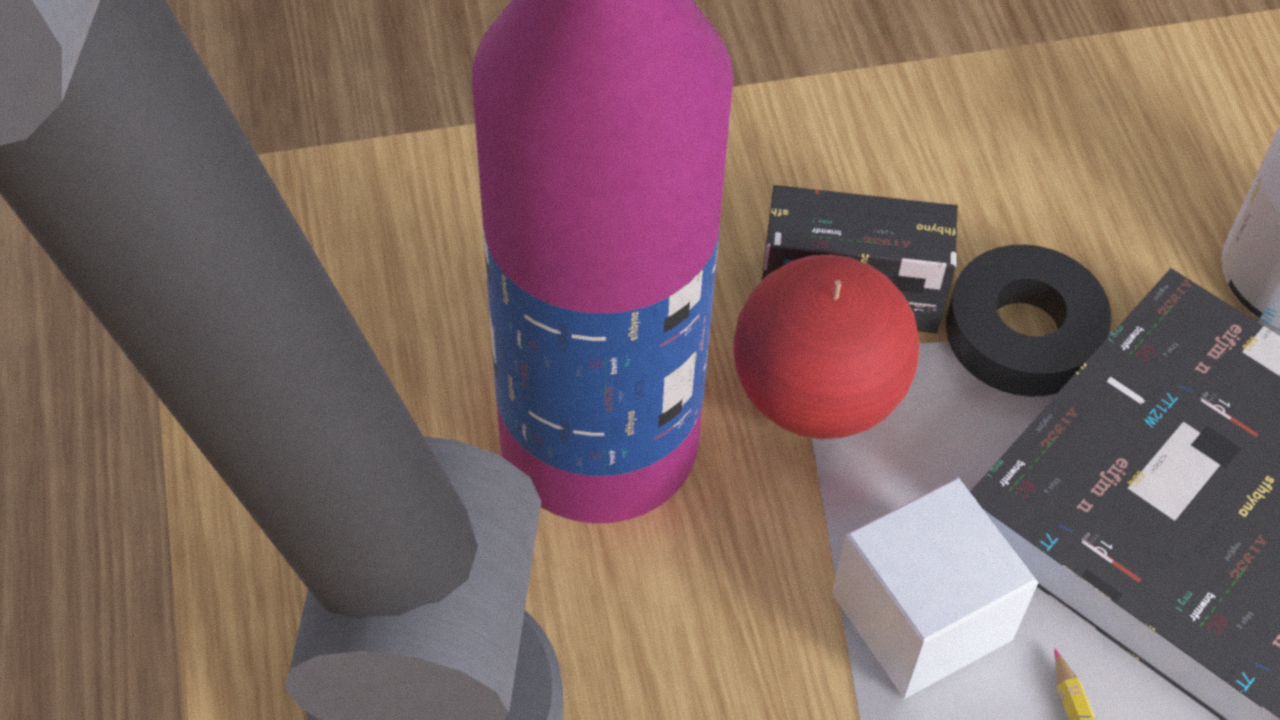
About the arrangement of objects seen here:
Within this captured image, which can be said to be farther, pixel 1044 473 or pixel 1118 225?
pixel 1118 225

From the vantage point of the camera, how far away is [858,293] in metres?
0.77

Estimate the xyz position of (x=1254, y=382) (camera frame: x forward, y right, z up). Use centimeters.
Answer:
(80.4, 26.7, -1.0)

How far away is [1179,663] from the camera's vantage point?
29.23 inches

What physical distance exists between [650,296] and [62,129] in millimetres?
285

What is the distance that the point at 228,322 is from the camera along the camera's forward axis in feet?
1.55

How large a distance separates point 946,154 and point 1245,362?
184 millimetres

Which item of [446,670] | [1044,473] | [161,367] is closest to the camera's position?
[161,367]

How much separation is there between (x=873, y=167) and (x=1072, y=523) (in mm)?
225

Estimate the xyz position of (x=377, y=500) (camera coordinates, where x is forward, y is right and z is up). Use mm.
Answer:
(551, -78, -42)

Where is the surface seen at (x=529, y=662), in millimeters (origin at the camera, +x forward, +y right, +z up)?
(716, -43, -117)

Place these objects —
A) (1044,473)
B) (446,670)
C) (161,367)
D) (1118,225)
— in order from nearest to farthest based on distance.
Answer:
(161,367) → (446,670) → (1044,473) → (1118,225)

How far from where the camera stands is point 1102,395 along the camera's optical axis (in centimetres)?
79.8

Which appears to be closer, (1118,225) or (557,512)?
(557,512)

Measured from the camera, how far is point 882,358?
2.510 ft

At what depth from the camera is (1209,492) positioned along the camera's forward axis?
77.3 cm

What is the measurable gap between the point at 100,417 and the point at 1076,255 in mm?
1130

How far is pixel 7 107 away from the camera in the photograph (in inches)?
15.05

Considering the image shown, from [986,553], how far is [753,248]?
215 millimetres

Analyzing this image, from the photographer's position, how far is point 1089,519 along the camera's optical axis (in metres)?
0.76

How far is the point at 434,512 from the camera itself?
581mm

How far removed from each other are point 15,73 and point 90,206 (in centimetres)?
6.1

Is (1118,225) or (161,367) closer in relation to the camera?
(161,367)
